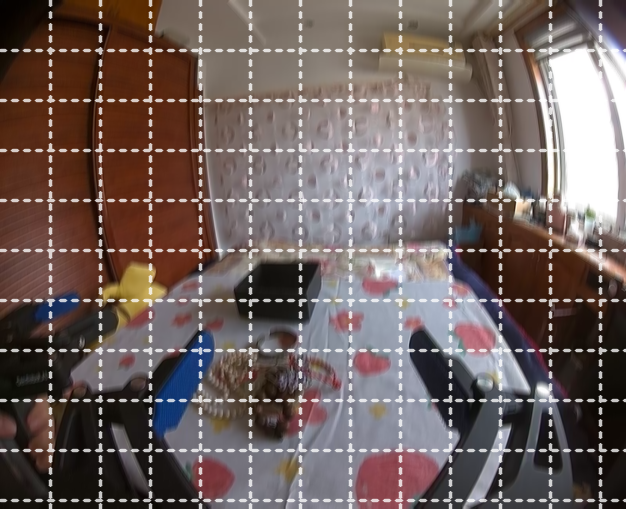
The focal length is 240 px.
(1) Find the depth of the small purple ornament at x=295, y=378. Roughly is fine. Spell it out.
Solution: twenty-four centimetres
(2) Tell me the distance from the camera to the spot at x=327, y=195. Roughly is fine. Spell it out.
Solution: two hundred thirteen centimetres
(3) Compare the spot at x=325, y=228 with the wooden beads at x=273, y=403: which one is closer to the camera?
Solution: the wooden beads at x=273, y=403
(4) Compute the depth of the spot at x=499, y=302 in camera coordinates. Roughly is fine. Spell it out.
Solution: seventy-eight centimetres
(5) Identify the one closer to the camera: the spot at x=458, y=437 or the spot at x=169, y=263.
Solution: the spot at x=458, y=437
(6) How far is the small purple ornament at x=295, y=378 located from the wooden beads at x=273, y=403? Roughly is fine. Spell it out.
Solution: four centimetres
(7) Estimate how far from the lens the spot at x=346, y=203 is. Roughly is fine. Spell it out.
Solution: two hundred thirteen centimetres
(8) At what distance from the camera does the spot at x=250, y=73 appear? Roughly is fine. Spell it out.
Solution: one hundred seventy-seven centimetres
